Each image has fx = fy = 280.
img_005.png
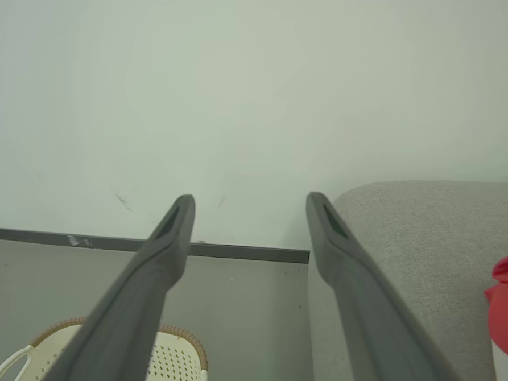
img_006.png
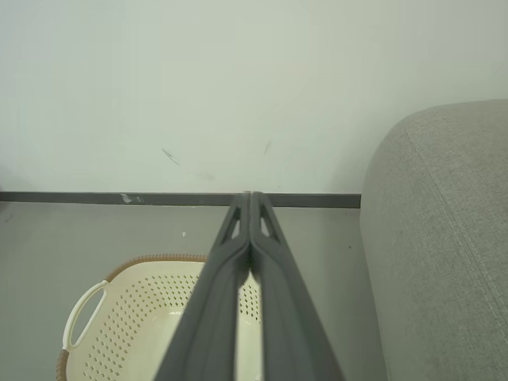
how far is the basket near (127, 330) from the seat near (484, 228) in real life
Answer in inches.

A straight line from the seat near (484, 228) to the basket near (127, 330) would be 21.3 inches long.

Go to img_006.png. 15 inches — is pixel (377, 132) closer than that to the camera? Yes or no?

No.

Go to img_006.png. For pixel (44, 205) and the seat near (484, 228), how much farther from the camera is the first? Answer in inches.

The distance from the camera to pixel (44, 205) exceeds that to the seat near (484, 228) by 25.5 inches.

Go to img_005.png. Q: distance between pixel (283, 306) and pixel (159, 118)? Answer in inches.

The real-world distance between pixel (283, 306) and pixel (159, 118) is approximately 18.6 inches.

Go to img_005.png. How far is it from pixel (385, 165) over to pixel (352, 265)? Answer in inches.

A straight line from pixel (385, 165) to pixel (352, 265) would be 20.2 inches long.

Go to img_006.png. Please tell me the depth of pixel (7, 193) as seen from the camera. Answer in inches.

The distance between the lens and pixel (7, 193) is 36.3 inches.

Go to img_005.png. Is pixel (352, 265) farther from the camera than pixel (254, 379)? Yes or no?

No.

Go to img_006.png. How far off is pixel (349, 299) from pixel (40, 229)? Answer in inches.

The estimated distance from pixel (349, 299) to pixel (40, 229) is 34.1 inches.

